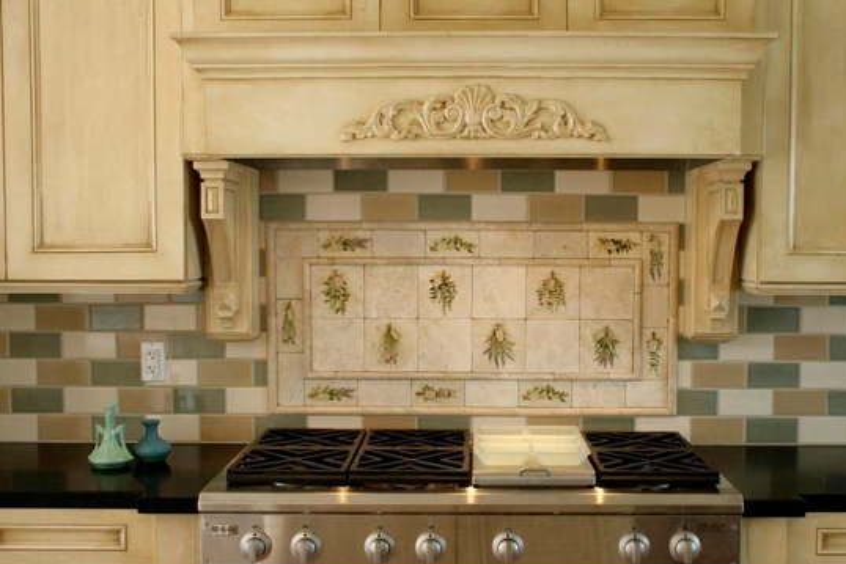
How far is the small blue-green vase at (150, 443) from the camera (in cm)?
236.1
